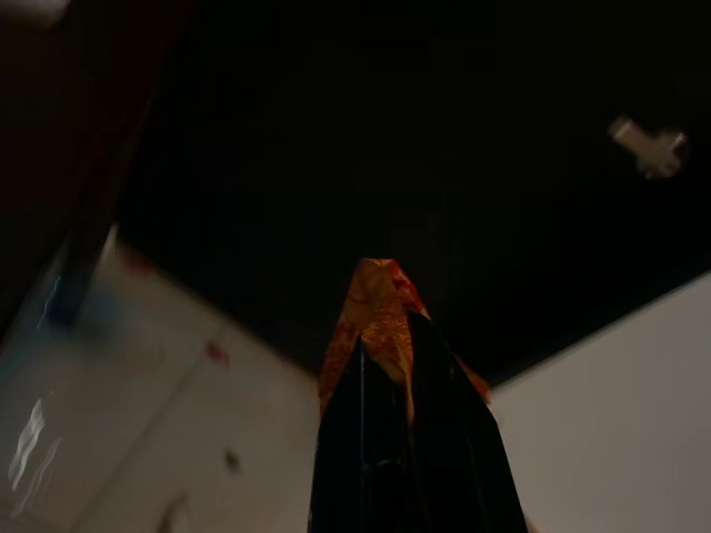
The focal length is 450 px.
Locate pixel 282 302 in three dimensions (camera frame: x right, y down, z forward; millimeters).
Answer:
(-169, 100, 1011)

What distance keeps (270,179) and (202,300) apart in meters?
0.283

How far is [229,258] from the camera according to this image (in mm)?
929

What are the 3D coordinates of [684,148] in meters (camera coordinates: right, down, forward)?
(0.571, -0.193, 0.764)

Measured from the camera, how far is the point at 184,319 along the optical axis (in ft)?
2.747

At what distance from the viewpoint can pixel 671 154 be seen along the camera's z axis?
2.557 ft

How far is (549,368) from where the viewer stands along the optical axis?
1.052 m

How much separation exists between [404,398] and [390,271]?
0.049 meters

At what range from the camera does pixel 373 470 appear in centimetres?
6.7

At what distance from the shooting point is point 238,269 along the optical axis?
0.938 m

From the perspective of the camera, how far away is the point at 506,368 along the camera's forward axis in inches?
45.98

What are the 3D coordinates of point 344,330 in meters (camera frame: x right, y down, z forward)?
(-0.004, 0.021, 0.133)

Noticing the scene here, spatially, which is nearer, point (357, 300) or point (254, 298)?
point (357, 300)

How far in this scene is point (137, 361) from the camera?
36.33 inches

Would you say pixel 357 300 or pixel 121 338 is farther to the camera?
pixel 121 338

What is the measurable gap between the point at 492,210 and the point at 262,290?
0.517m

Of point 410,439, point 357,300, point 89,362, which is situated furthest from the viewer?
point 89,362

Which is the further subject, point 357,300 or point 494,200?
point 494,200

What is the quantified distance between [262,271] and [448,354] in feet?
2.955

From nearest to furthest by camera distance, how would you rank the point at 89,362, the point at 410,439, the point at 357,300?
the point at 410,439 → the point at 357,300 → the point at 89,362

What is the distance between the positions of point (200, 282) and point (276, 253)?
167 millimetres

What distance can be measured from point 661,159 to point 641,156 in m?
0.033

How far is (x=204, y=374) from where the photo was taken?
90.7 centimetres
